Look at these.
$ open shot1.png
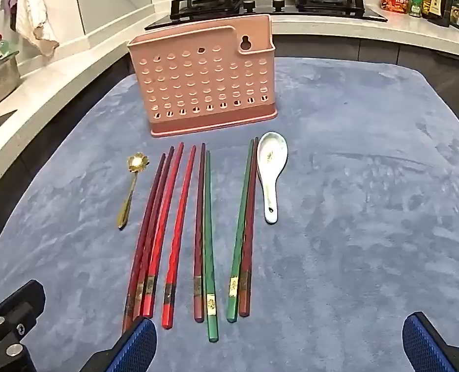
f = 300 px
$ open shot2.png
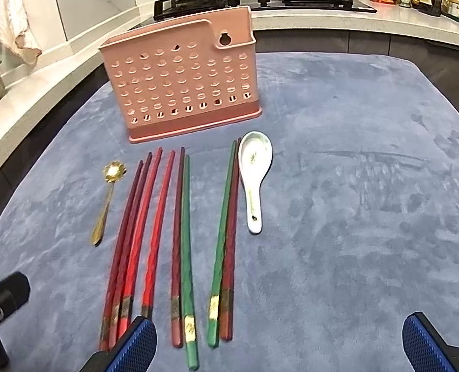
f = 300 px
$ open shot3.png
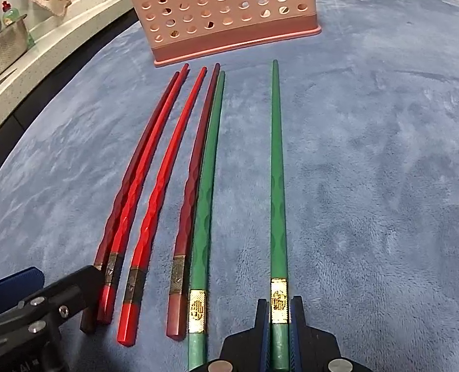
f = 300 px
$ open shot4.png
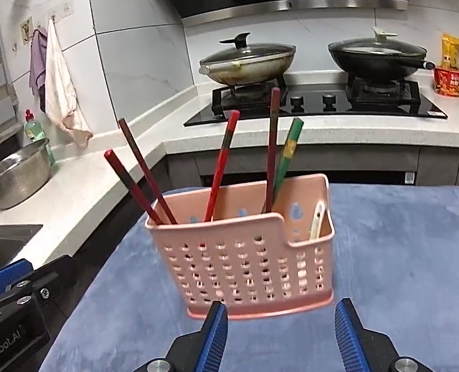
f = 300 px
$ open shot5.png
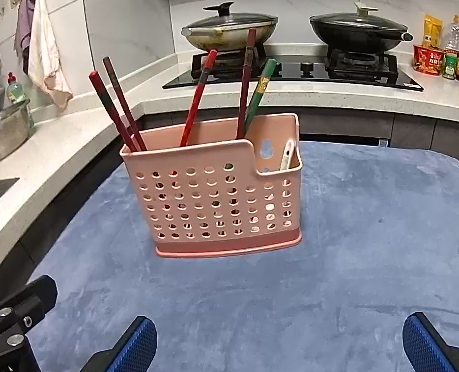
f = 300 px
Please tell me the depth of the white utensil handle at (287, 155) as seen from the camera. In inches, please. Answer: Roughly 13.8 inches.
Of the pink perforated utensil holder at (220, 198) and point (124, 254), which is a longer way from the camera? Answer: It would be point (124, 254).
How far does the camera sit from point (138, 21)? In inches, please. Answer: Looks like 38.6 inches.
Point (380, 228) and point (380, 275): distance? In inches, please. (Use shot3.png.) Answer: 1.0 inches or so.
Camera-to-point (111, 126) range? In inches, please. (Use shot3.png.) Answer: I'd estimate 10.4 inches.
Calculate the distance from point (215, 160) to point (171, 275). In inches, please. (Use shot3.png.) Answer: The distance is about 3.1 inches.
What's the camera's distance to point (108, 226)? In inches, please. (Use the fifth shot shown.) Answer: It's about 17.9 inches away.
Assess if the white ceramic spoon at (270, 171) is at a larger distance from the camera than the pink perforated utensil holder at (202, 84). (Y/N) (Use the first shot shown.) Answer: N
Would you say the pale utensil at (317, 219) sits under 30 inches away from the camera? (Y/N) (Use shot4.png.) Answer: Y
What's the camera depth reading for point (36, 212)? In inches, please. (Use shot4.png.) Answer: The depth is 25.2 inches.
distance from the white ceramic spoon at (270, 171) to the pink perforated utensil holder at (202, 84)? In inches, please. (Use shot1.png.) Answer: Straight line: 6.1 inches.
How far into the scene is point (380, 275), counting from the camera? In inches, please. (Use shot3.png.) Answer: Around 4.5 inches.
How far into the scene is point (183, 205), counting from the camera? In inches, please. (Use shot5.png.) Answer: About 13.2 inches from the camera.
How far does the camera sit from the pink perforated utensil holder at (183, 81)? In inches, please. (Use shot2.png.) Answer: About 14.2 inches from the camera.
